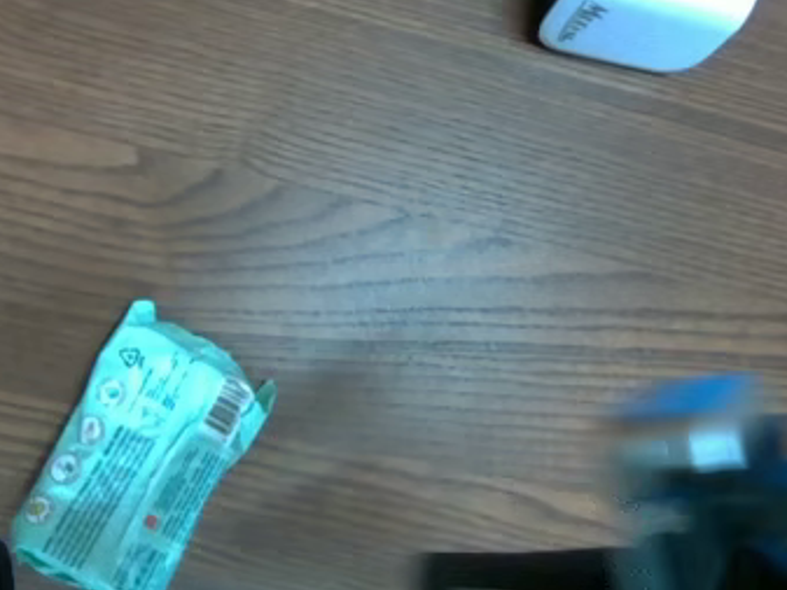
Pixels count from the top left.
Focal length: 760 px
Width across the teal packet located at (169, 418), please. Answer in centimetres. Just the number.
6.8

